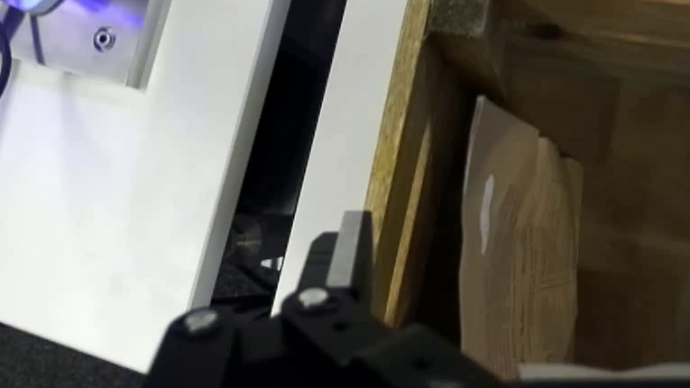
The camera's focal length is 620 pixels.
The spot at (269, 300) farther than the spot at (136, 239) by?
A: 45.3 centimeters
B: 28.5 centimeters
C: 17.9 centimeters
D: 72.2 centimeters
A
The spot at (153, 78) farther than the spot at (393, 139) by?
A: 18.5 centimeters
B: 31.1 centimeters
A
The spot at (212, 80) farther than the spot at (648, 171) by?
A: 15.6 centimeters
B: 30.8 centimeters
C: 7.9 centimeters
C
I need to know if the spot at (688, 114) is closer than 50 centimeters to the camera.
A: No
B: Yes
B
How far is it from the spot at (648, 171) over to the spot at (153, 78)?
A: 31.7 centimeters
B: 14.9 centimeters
A
